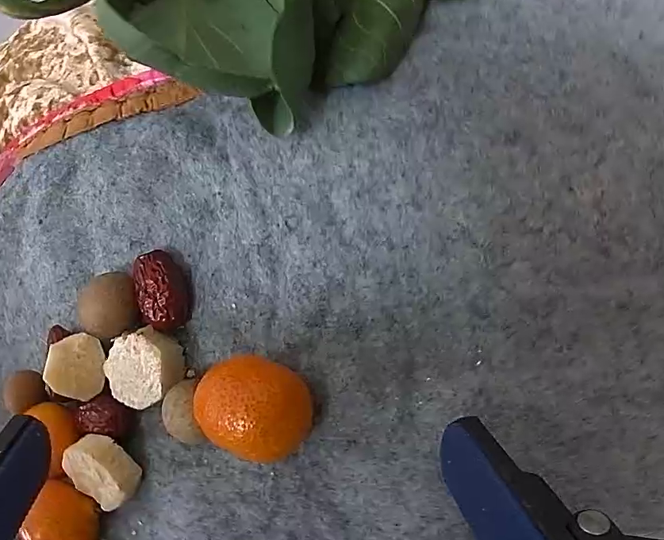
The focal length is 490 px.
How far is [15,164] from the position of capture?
0.206 meters

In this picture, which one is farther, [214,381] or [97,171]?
[97,171]

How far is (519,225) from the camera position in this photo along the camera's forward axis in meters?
0.135

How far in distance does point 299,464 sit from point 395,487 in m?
0.032

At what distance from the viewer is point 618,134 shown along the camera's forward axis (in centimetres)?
12.5

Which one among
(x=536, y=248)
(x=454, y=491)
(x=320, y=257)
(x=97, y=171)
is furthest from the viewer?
(x=97, y=171)

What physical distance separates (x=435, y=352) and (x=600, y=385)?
0.170ft

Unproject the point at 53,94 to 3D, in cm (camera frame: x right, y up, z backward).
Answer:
(-14.6, 9.7, -21.9)

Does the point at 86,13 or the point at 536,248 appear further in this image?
the point at 86,13

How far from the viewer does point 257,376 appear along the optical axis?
0.137m

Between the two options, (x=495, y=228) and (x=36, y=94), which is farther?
(x=36, y=94)

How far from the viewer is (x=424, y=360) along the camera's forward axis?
0.141 m

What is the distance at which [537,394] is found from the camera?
0.421 feet

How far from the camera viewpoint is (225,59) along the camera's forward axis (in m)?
0.126

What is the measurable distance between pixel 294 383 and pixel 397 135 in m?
0.081

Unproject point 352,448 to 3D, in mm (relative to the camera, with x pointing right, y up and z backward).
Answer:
(7, -53, -140)

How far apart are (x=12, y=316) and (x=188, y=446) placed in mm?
119

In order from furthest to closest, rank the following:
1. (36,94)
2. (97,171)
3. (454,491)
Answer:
(36,94), (97,171), (454,491)

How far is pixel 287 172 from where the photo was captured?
158mm

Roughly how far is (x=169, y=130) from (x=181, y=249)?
0.049 m

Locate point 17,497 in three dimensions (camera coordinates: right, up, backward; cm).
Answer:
(-6.2, -4.7, -7.6)

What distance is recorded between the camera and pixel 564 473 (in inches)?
4.73

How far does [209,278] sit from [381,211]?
67 mm
